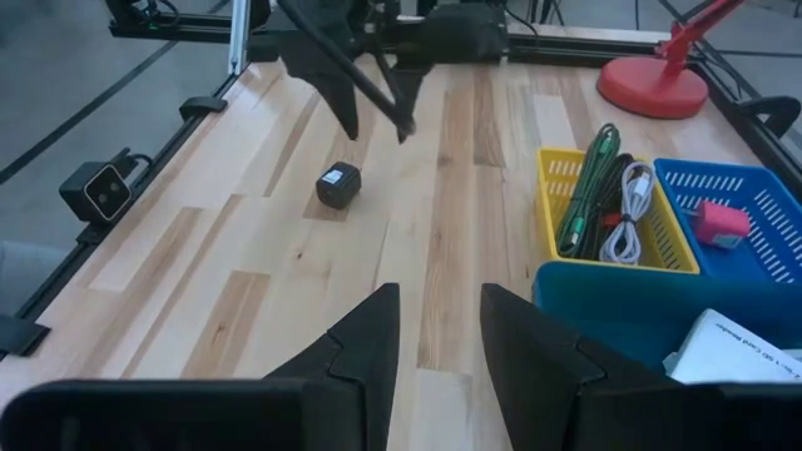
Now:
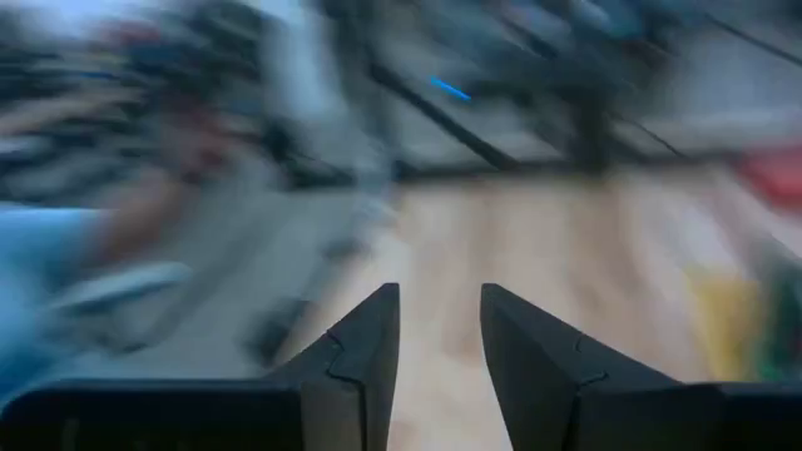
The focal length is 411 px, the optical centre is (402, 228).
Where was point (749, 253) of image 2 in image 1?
[589, 140]
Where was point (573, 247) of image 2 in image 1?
[444, 124]
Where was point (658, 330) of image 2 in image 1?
[506, 199]
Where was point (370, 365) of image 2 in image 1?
on the gripper
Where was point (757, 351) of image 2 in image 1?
[576, 211]
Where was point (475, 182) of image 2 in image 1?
hidden
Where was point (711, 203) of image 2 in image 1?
[568, 96]
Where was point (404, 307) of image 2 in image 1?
[268, 172]
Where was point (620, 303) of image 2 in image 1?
[478, 176]
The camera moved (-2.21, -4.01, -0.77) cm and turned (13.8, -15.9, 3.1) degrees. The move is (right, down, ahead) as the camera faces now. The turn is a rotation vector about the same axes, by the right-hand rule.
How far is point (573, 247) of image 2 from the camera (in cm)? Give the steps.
Same point in image 1: (444, 124)
Lens distortion: small
Without the rotation = (444, 124) rotated by (-13.8, 15.9, -3.1) degrees = (559, 217)
Disparity in y = 217 - 247 = -30 px
Pixels from centre = 217 - 228 = -11 px
Depth = (focal length * move down - pixels from centre * move ahead) / disparity = (411 * (-4.01) - (-11) * (-0.77)) / (-30) = (-1648.11 - 8.47) / (-30) = -1656.58 / (-30) = 55.2 cm
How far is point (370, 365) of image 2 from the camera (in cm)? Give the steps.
Same point in image 1: it moves with the camera, so can't triangulate
Depth by eye ≈ 6.4 cm
